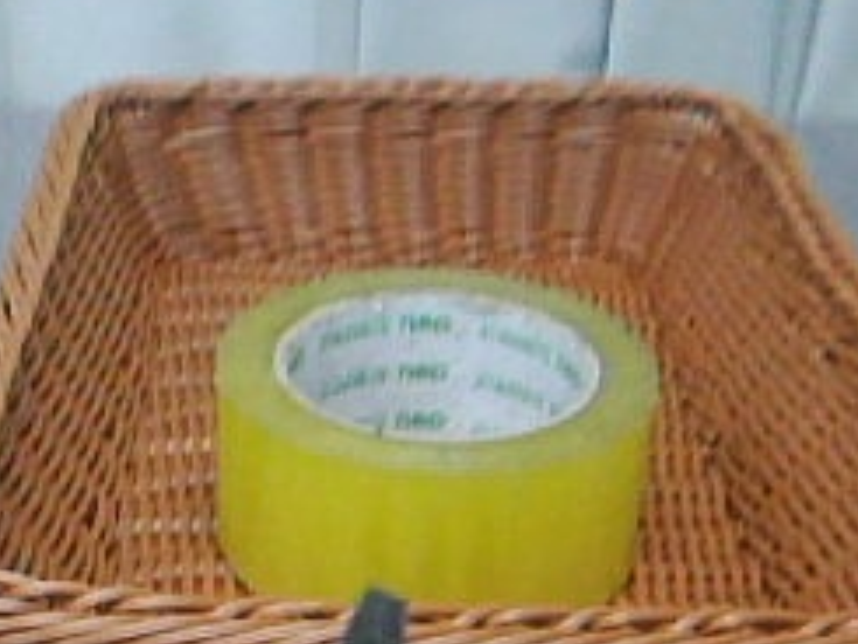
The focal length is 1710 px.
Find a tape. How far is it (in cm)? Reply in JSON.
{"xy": [400, 456], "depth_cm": 38.7}
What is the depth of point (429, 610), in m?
0.327
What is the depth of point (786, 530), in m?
0.451
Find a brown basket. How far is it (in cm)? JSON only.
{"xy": [852, 561], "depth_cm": 41.7}
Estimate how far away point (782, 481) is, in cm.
46.1
